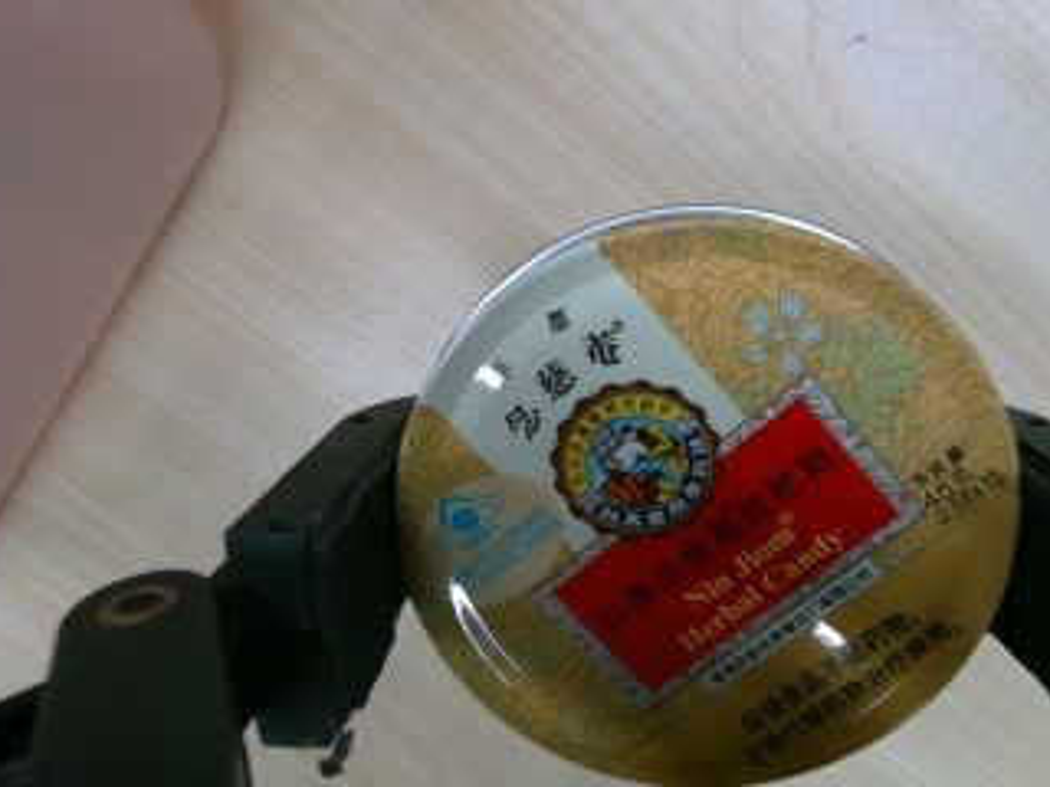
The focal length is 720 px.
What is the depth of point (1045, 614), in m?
0.07
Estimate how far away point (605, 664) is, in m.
0.07
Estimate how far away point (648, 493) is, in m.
0.07
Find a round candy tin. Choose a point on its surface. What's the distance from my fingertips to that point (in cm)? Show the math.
Where the fingertips would meet: at (678, 434), depth ≈ 11.2 cm
Round candy tin: at (707, 483), depth ≈ 6.8 cm
Ahead = object depth - fingertip depth = 6.8 - 11.2 = -4.4 cm
Right of the fingertips ≈ -0.1 cm
Down from the fingertips ≈ 0.2 cm
Straight-line distance = sqrt(ahead^2 + right^2 + down^2) = sqrt((-4.4)^2 + (-0.1)^2 + 0.2^2) = 4.4 cm
